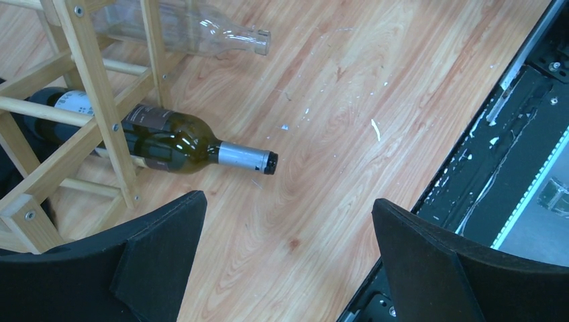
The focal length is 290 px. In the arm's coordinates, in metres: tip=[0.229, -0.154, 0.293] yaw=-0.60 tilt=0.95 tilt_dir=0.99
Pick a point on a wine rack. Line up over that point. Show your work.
Wine rack: at (30, 235)
Going straight down, the gripper lands at: (295, 190)
Gap right in the image ≈ -0.186 m
Gap up in the image ≈ -0.033 m
Image right, in the arm's axes = (cos(yaw), sin(yaw)) = (cos(-0.60), sin(-0.60)) = (0.825, -0.565)
Image up, in the arm's axes = (-sin(yaw), cos(yaw)) = (0.565, 0.825)
Move = gap right × image right + gap up × image up = -0.186 × (0.825, -0.565) + (-0.033) × (0.565, 0.825) = (-0.172, 0.078) m
New position = tip + move = (0.229, -0.154) + (-0.172, 0.078) = (0.057, -0.076) m
Distance to move = √((-0.172)² + 0.078²) = 0.189 m
Lined up already (within 0.02 m)? 0.189 ≥ 0.02, so no
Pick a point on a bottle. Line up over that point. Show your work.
Bottle: at (200, 33)
Going straight down, the gripper lands at: (295, 190)
Gap right in the image ≈ -0.121 m
Gap up in the image ≈ 0.193 m
Image right, in the arm's axes = (cos(yaw), sin(yaw)) = (cos(-0.60), sin(-0.60)) = (0.825, -0.565)
Image up, in the arm's axes = (-sin(yaw), cos(yaw)) = (0.565, 0.825)
Move = gap right × image right + gap up × image up = -0.121 × (0.825, -0.565) + 0.193 × (0.565, 0.825) = (0.009, 0.228) m
New position = tip + move = (0.229, -0.154) + (0.009, 0.228) = (0.238, 0.074) m
Distance to move = √(0.009² + 0.228²) = 0.228 m
Lined up already (within 0.02 m)? 0.228 ≥ 0.02, so no
